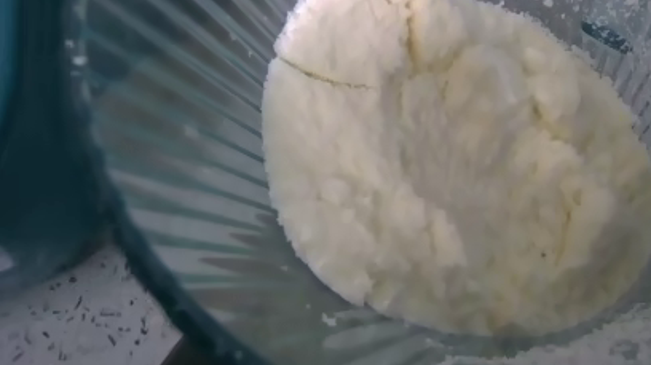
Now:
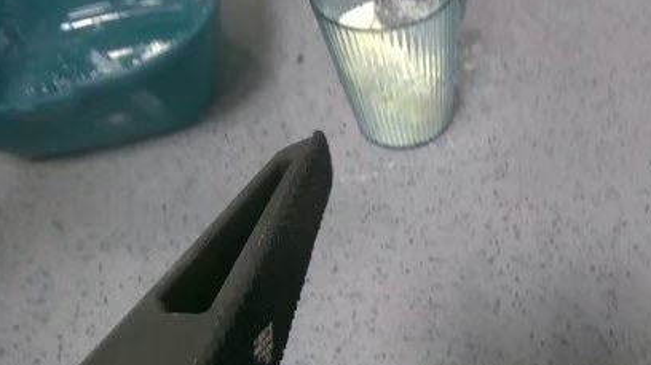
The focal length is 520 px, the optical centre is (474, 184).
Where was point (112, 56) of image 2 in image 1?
out of view
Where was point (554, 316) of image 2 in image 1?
out of view
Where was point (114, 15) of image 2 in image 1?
out of view
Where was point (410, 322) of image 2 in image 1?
out of view
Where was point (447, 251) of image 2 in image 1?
out of view
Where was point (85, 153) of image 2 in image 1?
out of view
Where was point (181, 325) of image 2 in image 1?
on the gripper
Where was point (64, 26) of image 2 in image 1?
out of view
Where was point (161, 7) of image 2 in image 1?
out of view
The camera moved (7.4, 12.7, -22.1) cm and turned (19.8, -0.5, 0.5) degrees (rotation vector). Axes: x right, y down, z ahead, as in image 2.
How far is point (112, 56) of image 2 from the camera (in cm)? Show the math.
Match in image 1: out of view, so can't triangulate
Depth by eye: about 41.9 cm
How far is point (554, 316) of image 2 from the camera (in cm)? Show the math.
Match in image 1: out of view, so can't triangulate
Depth by eye: about 29.2 cm
